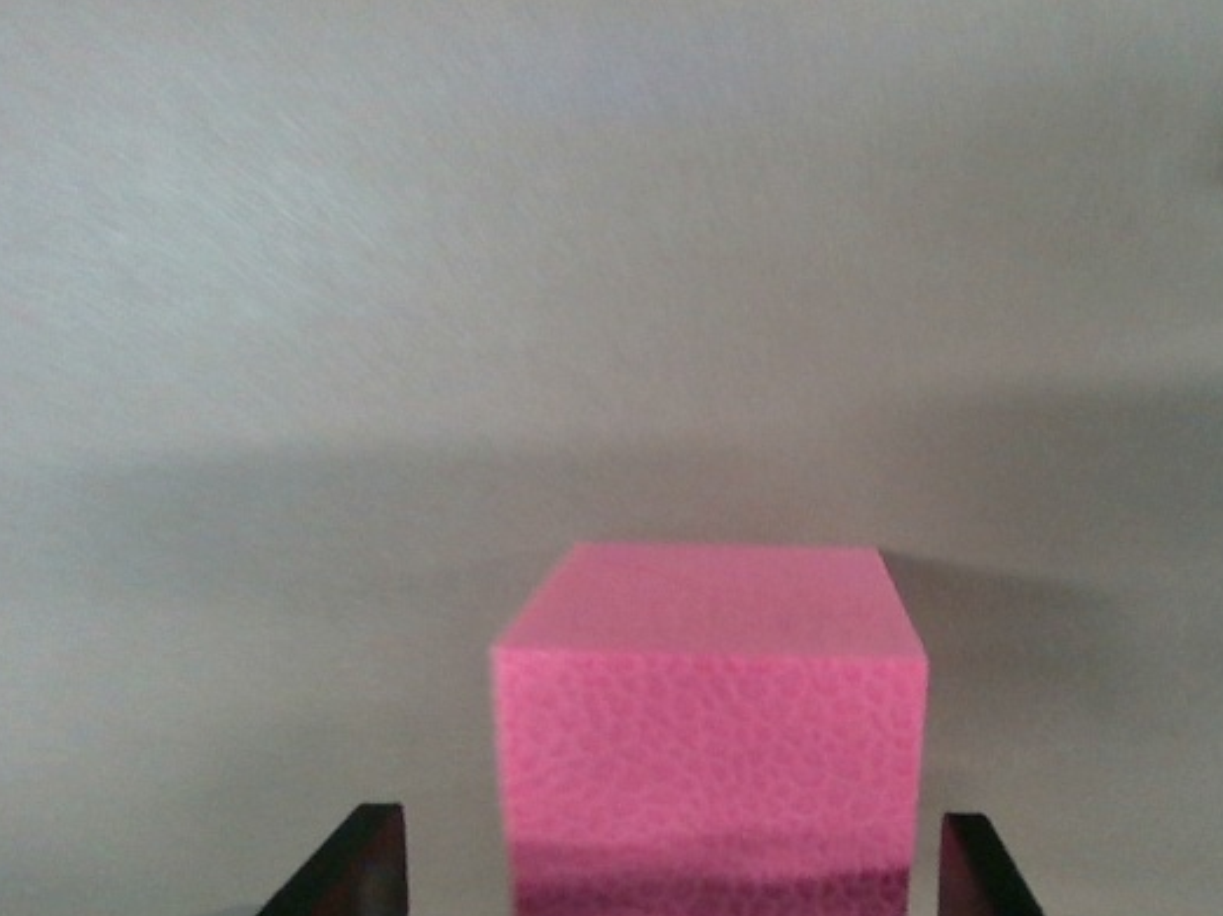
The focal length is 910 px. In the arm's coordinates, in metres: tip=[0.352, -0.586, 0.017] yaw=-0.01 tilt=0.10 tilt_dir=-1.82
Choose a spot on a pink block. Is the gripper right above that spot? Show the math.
Pink block: pixel (711, 708)
Going straight down, the gripper lands at: (674, 857)
Error right in the picture ≈ 0.009 m
Error up in the picture ≈ 0.042 m
Picture right, in the arm's axes = (cos(yaw), sin(yaw)) = (cos(-0.01), sin(-0.01)) = (1.000, -0.010)
Picture up, in the arm's axes = (-sin(yaw), cos(yaw)) = (0.010, 1.000)
Move = error right · picture right + error up · picture up = 0.009 · (1.000, -0.010) + 0.042 · (0.010, 1.000) = (0.009, 0.042) m
Target = tip + move = (0.352, -0.586) + (0.009, 0.042) = (0.361, -0.544) m
Length of the move = √(0.009² + 0.042²) = 0.043 m
Lined up (within 0.02 m)? 0.043 ≥ 0.02, so no
